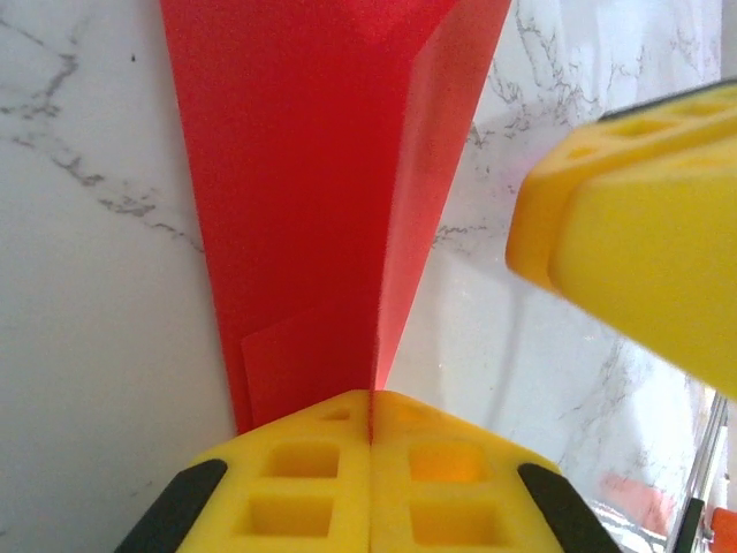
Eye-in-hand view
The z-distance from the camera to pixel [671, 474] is 34.6 centimeters.
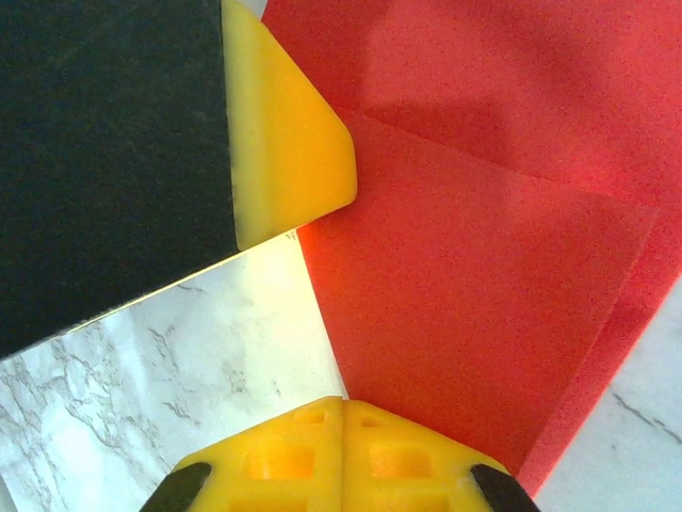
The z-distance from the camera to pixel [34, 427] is 18.9 centimeters.
